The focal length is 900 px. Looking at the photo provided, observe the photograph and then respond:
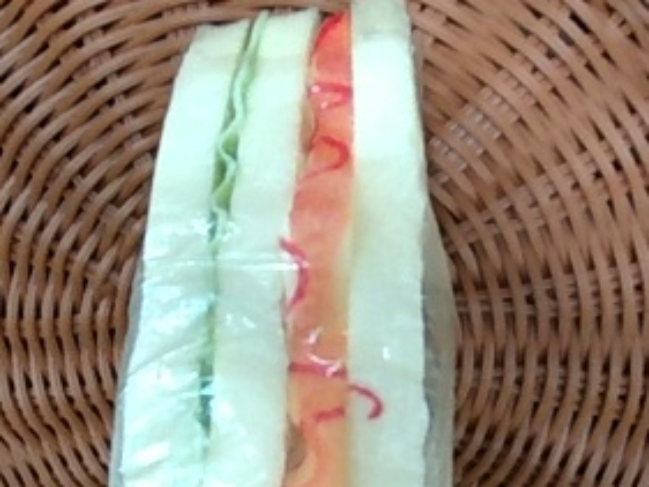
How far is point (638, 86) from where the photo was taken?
0.662 feet

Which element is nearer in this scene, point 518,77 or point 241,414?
point 241,414

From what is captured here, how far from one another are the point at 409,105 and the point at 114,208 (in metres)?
0.09

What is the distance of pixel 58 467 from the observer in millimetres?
237

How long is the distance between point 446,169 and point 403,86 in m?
0.05

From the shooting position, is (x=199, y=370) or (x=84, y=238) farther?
(x=84, y=238)

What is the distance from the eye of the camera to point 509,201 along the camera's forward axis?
8.10 inches

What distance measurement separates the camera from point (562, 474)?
0.716ft

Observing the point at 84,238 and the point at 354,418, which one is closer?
the point at 354,418

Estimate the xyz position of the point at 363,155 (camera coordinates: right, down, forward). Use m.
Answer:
(0.007, -0.014, 0.153)

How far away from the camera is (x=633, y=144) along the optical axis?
0.20 meters

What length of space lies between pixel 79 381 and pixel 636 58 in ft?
0.51

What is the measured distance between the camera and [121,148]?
0.722ft

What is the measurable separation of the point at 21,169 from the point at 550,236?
5.01 inches

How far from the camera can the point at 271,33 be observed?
171 mm

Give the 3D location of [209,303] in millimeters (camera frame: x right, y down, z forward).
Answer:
(-19, 10, 149)

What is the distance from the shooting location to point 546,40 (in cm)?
20.1

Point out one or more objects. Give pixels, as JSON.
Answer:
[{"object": "clear-wrapped sandwich", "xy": [280, 467]}]
